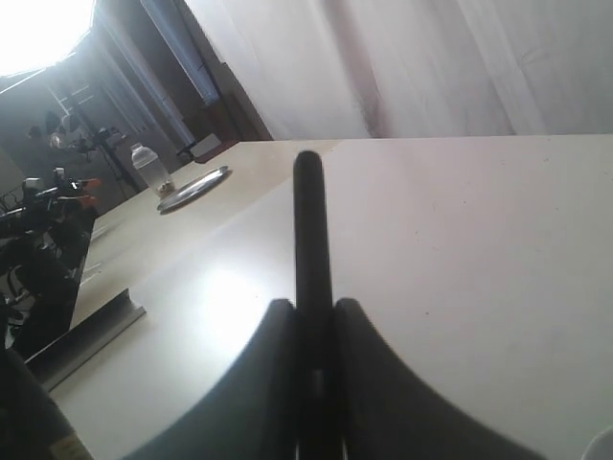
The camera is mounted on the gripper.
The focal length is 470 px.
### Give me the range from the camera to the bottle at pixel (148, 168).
Around 178 centimetres.

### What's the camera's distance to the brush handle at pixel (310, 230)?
The brush handle at pixel (310, 230) sits about 12 centimetres away.

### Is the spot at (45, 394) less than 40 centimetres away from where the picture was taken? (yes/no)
yes

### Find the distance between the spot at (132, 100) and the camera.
Somewhere near 415 centimetres.

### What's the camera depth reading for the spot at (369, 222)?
That's 61 centimetres.

